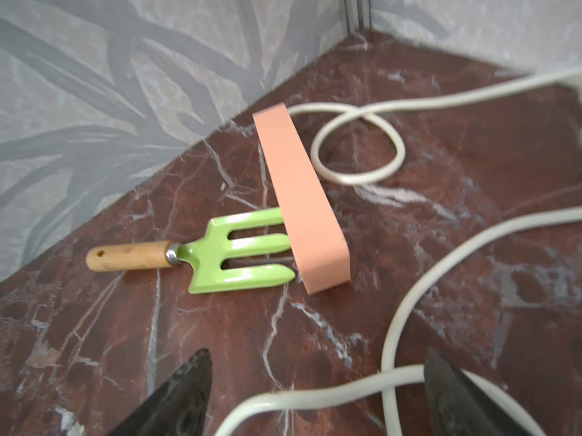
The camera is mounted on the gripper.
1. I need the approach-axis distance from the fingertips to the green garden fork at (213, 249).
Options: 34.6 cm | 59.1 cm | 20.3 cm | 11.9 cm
11.9 cm
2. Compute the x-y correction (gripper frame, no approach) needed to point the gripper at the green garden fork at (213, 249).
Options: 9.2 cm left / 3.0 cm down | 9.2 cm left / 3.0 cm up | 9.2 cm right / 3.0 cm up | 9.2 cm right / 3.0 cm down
9.2 cm left / 3.0 cm down
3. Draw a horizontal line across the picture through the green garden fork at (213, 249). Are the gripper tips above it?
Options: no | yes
no
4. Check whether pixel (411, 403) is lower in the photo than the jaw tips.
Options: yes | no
yes
